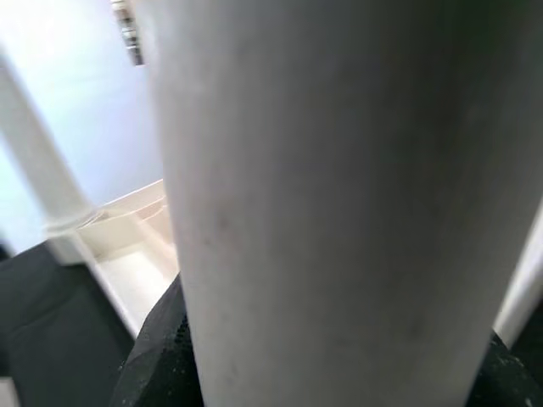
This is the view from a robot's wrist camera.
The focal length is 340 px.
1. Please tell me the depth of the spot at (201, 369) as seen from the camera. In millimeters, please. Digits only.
60
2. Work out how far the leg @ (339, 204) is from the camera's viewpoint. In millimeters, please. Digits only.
44
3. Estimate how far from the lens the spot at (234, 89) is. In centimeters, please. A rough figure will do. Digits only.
4
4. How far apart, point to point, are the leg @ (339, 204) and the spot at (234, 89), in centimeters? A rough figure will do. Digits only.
2
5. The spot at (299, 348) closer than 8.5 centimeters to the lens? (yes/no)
yes
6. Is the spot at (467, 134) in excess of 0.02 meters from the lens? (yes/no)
yes
